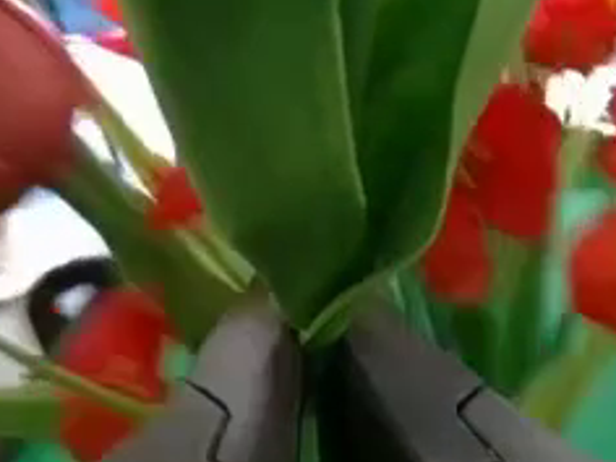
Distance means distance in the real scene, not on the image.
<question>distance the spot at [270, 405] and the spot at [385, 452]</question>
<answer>About 1.1 cm</answer>
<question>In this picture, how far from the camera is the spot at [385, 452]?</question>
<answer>About 7.3 cm</answer>
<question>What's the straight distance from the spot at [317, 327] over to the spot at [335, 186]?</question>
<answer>About 1.5 cm</answer>
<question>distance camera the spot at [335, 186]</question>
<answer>About 8.6 cm</answer>
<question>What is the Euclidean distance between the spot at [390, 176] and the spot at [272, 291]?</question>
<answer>About 1.8 cm</answer>
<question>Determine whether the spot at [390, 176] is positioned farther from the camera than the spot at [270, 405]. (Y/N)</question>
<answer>Y</answer>
